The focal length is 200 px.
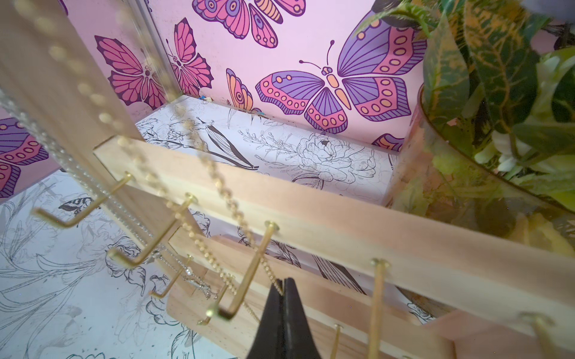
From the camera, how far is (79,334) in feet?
0.676

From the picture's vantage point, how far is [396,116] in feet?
1.131

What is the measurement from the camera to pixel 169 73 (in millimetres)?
568

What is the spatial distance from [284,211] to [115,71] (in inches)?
24.14

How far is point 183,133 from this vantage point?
42.9cm

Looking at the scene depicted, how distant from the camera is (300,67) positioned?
14.80 inches

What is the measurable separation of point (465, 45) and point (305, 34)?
0.279 m

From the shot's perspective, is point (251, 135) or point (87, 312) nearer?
point (87, 312)

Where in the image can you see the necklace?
(218, 183)

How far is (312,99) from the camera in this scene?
403 mm

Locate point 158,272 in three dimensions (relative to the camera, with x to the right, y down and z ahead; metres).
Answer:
(-0.148, 0.108, 0.242)

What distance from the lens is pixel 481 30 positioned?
105 mm

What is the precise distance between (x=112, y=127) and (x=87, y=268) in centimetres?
24.7

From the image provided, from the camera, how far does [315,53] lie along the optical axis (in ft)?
1.146

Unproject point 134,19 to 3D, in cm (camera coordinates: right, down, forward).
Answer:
(-34.5, -34.1, 47.1)

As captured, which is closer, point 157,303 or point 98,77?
point 98,77

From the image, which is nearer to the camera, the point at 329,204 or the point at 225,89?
the point at 329,204

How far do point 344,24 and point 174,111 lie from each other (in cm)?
39.8
